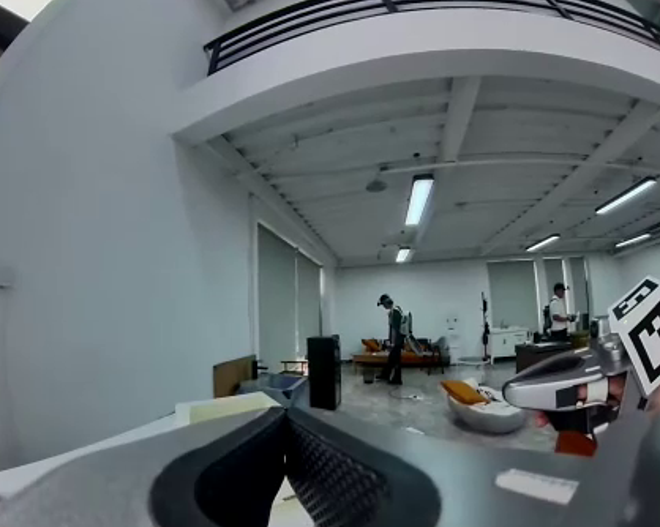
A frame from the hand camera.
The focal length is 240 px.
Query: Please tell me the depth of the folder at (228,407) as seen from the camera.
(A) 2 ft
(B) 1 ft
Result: A
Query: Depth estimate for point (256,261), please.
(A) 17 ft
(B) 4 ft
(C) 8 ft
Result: C
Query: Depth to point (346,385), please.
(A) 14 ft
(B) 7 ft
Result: A
